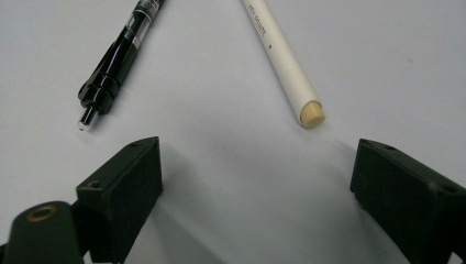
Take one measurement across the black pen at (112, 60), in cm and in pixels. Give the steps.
Actual size ≈ 1.4 cm
Endpoints: (104, 56), (129, 69)
Apparent size = sqrt((129 - 104)^2 + (69 - 56)^2) = 28 px
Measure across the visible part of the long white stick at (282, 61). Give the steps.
Actual size ≈ 1.1 cm
Endpoints: (273, 66), (294, 56)
Apparent size = sqrt((294 - 273)^2 + (66 - 56)^2) = 23 px
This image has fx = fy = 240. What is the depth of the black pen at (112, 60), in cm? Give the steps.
Depth = focal length * actual size / apparent size = 240 * 1.4 / 28 = 12.0 cm
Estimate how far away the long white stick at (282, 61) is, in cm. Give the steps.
Depth = focal length * actual size / apparent size = 240 * 1.1 / 23 = 11.5 cm
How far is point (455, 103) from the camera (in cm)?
12.3
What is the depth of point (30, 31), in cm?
14.9
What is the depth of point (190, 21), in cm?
15.4
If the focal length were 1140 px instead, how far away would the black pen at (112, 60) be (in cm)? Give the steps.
Depth = focal length * actual size / apparent size = 1140 * 1.4 / 28 = 57.0 cm
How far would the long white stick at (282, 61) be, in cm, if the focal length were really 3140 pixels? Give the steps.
Depth = focal length * actual size / apparent size = 3140 * 1.1 / 23 = 150.2 cm
